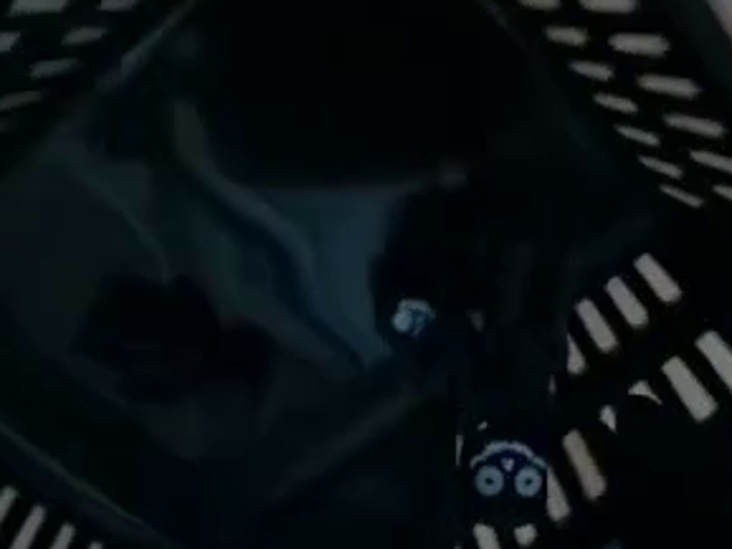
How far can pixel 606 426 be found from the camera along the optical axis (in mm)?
124

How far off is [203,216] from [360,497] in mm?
81

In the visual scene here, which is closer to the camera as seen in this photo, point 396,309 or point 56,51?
point 56,51

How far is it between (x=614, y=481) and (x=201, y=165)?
0.084m

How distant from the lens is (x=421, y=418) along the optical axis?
0.095m

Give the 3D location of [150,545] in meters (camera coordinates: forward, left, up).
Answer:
(0.173, 0.044, -0.056)

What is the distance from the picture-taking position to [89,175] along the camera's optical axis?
0.142 m

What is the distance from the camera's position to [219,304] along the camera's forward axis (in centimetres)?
15.1

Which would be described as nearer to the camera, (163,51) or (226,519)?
(163,51)

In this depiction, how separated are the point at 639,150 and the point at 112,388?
0.104 metres

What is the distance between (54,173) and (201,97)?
0.028 m

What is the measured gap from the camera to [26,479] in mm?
162

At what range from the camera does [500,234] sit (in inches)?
5.76

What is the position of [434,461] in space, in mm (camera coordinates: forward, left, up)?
(82, -7, -19)

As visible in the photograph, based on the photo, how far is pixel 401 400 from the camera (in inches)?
6.28

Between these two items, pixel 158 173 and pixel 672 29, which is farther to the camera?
pixel 158 173

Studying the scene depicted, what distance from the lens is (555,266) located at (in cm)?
14.5

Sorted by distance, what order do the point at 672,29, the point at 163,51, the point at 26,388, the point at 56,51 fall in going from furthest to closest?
the point at 26,388 > the point at 163,51 > the point at 56,51 > the point at 672,29

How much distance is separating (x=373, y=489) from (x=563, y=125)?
8.4 cm

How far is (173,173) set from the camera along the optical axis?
141 millimetres

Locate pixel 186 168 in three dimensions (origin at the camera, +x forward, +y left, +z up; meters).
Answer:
(0.141, 0.029, 0.018)

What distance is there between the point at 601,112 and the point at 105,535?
4.94 inches

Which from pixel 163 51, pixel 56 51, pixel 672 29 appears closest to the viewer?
pixel 672 29
